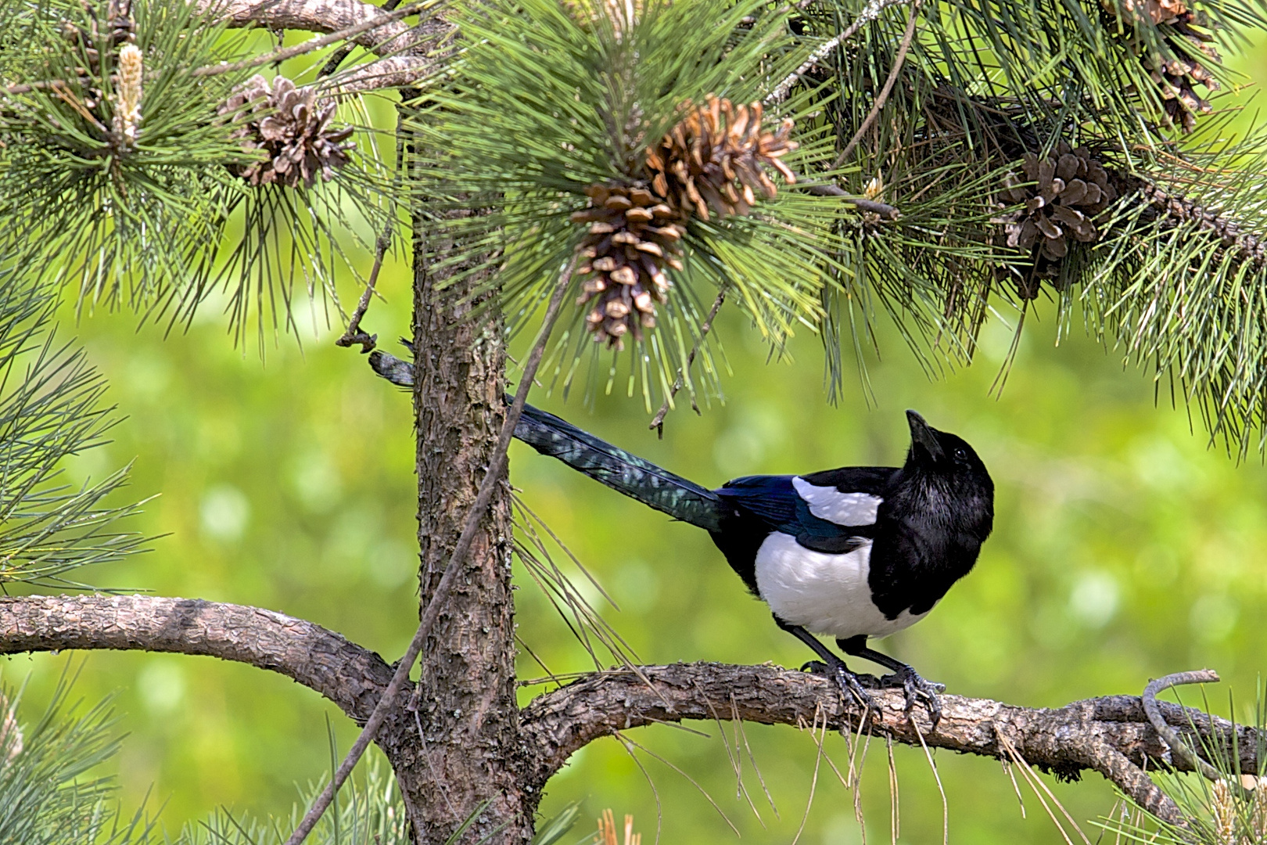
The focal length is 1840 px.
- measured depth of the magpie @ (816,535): 4 feet
